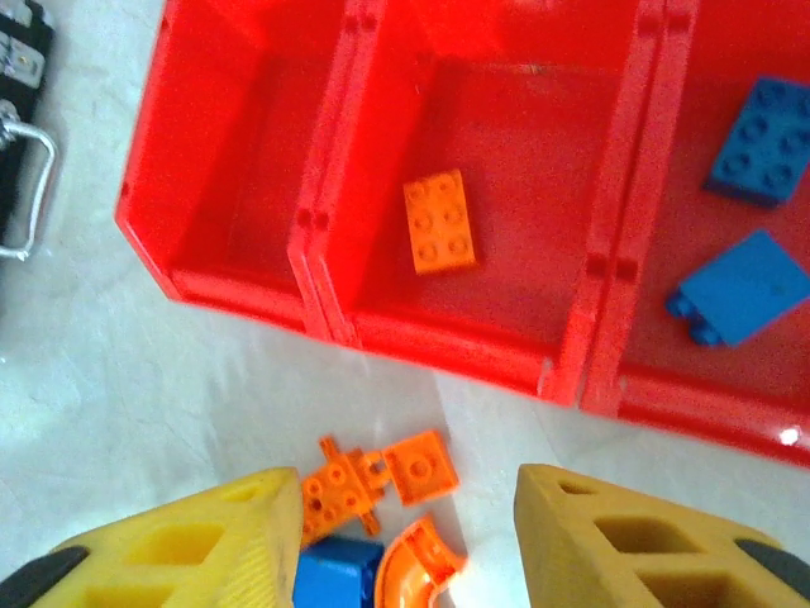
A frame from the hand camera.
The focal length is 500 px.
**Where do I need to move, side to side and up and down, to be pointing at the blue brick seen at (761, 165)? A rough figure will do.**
15 centimetres right / 3 centimetres up

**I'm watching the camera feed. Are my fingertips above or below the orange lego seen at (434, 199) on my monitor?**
Below

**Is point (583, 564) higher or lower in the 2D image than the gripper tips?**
Lower

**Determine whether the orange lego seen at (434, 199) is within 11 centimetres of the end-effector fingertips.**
No

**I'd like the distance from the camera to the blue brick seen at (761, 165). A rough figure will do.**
About 21 centimetres

